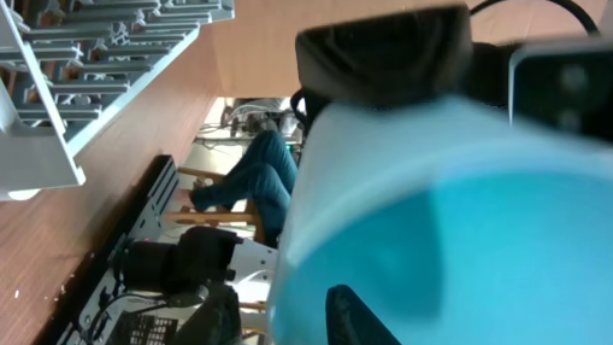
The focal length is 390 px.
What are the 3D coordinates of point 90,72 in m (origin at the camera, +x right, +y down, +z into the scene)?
(-0.240, -0.110, 0.415)

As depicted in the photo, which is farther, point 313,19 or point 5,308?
point 313,19

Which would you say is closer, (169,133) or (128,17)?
(128,17)

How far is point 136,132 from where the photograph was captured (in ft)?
1.792

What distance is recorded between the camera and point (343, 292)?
88 mm

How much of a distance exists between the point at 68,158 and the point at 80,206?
0.187m

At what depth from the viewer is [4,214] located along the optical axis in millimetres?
328

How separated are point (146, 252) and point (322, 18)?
22.93 inches

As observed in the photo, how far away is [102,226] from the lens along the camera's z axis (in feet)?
1.563

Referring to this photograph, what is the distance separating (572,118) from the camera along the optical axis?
16.1 centimetres

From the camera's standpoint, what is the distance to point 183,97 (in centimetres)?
70.6

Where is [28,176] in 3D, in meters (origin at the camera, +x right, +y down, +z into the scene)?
(-0.212, 0.003, 0.282)

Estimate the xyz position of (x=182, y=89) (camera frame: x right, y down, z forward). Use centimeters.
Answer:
(-22.8, -15.1, 69.9)

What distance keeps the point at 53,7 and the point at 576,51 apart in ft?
1.368

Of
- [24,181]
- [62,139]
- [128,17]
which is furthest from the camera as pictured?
[128,17]

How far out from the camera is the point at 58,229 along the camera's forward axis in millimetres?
396

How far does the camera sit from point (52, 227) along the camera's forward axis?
0.387 metres

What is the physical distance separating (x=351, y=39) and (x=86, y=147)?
405mm

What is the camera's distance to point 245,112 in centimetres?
316.4

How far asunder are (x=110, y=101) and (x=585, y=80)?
39.6 cm

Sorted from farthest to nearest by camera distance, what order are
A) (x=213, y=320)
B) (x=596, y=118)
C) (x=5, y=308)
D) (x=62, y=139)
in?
(x=5, y=308), (x=62, y=139), (x=596, y=118), (x=213, y=320)

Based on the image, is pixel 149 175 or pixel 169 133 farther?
pixel 169 133

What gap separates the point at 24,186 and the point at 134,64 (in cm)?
20.3
